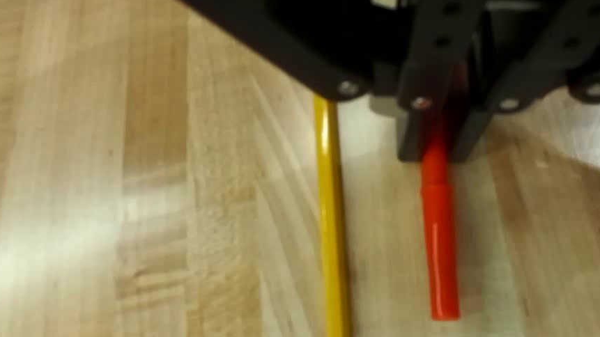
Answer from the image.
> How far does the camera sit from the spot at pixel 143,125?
19 centimetres from the camera.
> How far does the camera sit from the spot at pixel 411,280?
14 centimetres from the camera.
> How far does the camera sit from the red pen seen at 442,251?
13 centimetres from the camera.
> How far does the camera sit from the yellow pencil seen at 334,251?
15 centimetres from the camera.
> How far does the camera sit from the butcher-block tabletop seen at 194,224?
17 centimetres from the camera.
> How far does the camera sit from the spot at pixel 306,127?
17 centimetres from the camera.
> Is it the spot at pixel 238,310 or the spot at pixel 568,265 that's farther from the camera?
The spot at pixel 238,310, by depth.
